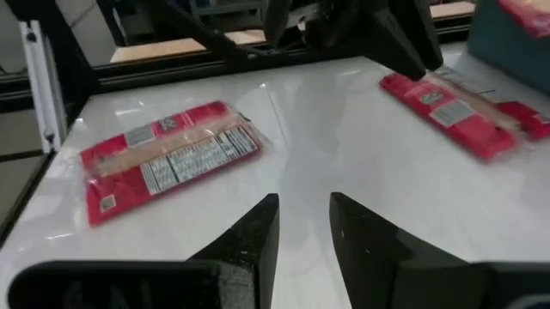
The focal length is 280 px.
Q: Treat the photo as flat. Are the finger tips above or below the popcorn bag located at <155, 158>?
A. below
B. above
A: A. below
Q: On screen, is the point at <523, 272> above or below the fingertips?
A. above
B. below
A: B. below
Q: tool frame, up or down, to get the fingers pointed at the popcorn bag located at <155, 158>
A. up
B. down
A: B. down
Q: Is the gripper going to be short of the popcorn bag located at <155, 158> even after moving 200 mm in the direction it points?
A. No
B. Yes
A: A. No
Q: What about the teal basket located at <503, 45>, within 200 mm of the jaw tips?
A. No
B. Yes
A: A. No
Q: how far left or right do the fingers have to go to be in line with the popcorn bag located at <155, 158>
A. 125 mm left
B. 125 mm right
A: A. 125 mm left
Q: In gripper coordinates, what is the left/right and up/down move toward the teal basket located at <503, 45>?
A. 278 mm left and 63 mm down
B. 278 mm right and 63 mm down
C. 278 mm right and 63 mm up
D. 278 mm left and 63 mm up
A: C. 278 mm right and 63 mm up
